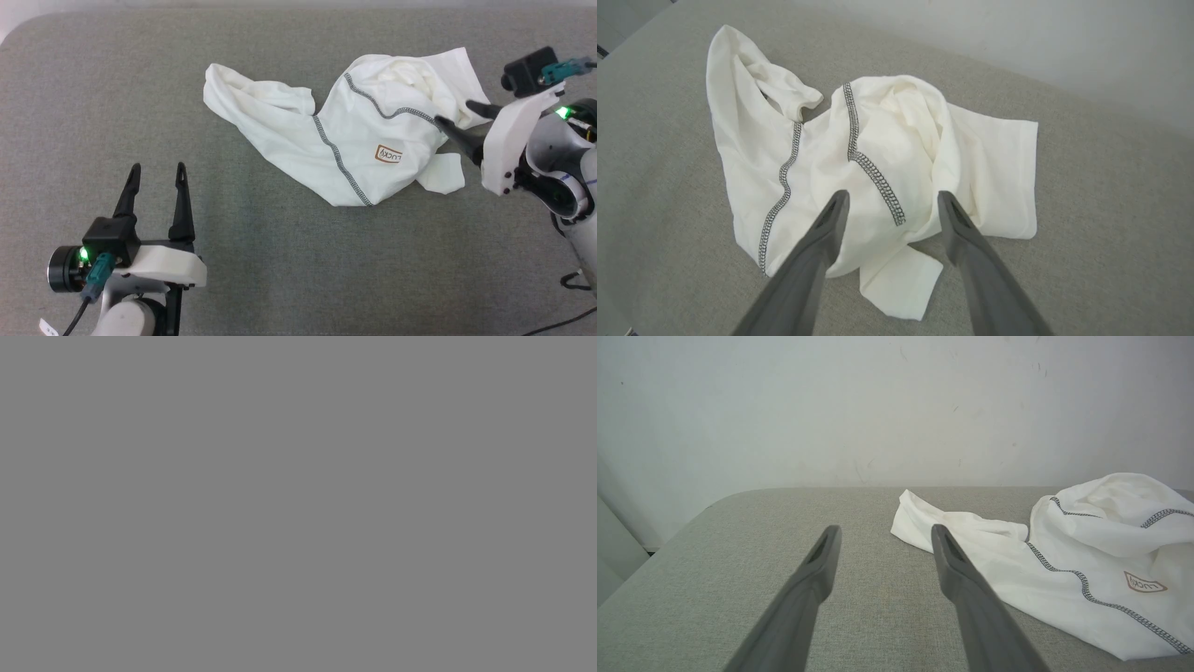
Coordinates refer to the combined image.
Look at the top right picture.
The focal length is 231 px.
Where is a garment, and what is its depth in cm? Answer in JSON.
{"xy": [877, 154], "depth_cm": 17.9}
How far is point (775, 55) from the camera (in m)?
0.335
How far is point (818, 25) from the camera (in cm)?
37.5
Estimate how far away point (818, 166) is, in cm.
19.0
